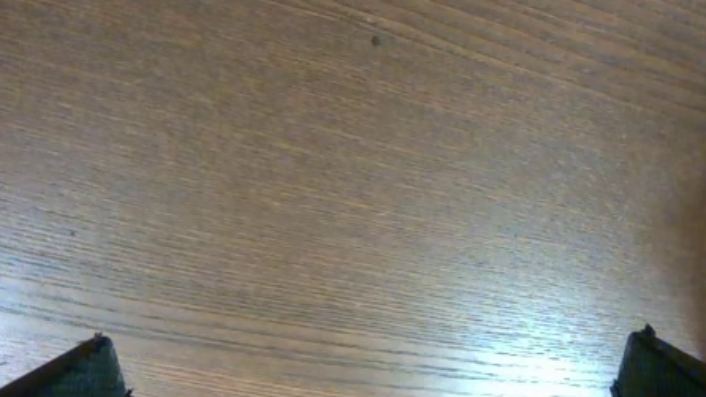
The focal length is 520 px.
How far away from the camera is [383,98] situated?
213 mm

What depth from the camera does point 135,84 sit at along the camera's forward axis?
20.8cm

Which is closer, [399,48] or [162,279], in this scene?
[399,48]

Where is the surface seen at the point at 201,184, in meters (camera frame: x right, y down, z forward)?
(-0.065, -0.006, 0.223)

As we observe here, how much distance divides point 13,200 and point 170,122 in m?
0.076

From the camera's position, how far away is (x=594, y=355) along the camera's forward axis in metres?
0.264

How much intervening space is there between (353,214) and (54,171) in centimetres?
12.7

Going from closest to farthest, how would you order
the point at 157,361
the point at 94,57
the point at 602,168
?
the point at 94,57 < the point at 602,168 < the point at 157,361

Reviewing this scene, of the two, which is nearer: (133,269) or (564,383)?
(133,269)

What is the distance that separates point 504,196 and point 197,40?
147 mm

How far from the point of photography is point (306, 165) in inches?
8.75

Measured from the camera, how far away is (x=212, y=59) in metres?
0.206

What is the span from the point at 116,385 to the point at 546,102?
19.0cm

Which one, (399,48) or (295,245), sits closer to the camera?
(399,48)

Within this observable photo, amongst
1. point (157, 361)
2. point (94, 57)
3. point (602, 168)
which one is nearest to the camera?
point (94, 57)

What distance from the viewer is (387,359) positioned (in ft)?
0.849

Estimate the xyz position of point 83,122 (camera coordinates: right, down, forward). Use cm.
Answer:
(-11.0, -3.1, 21.2)

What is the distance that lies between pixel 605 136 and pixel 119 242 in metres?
0.220

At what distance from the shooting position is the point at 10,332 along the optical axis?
245 millimetres

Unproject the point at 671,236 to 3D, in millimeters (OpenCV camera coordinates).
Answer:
(154, 18, 241)

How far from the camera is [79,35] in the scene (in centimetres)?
20.1

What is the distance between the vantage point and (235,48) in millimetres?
204

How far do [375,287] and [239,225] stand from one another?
0.069m
